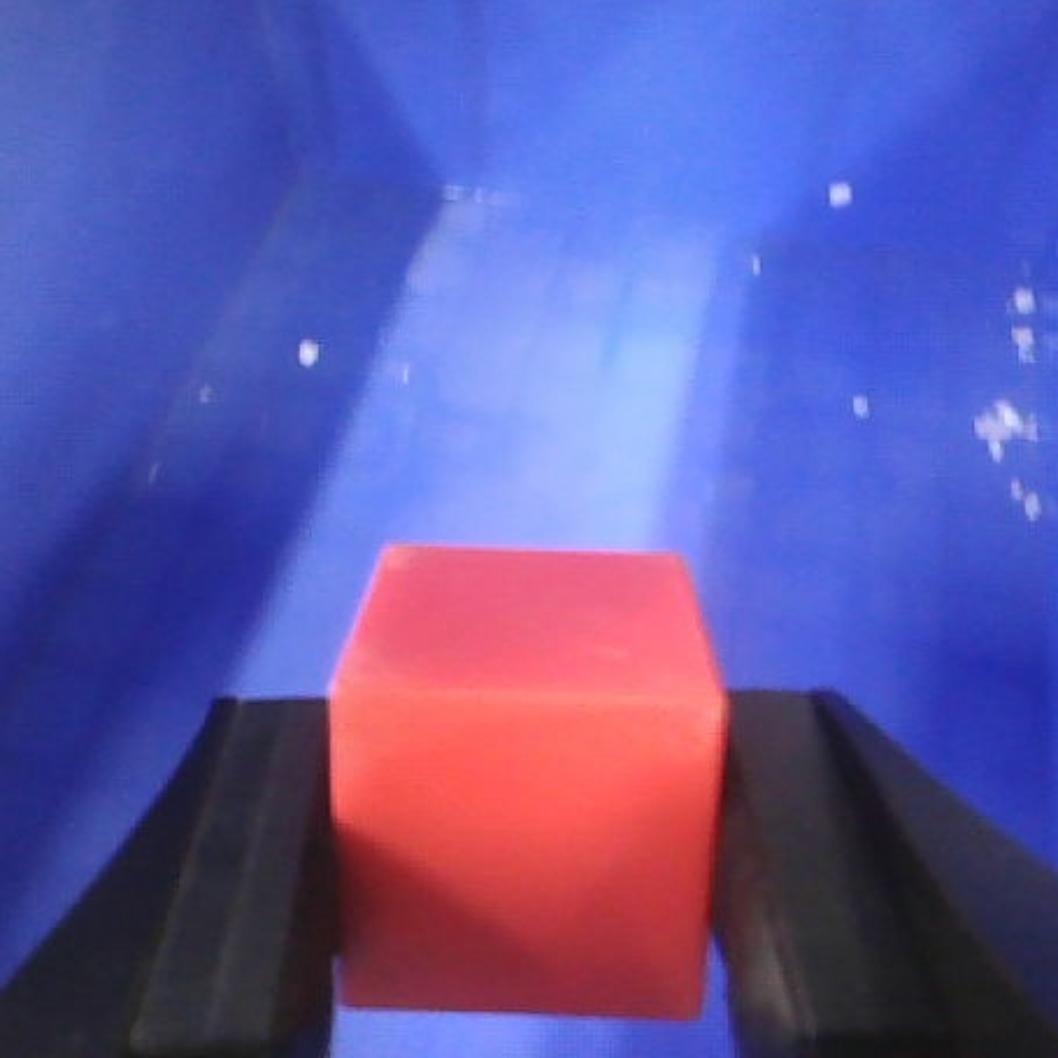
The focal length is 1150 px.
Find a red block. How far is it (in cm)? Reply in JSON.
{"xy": [529, 703], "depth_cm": 9.7}
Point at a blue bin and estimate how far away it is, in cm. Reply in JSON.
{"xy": [212, 268], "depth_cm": 42.9}
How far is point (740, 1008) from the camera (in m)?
0.092
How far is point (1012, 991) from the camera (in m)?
0.066
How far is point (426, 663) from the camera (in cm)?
10.0
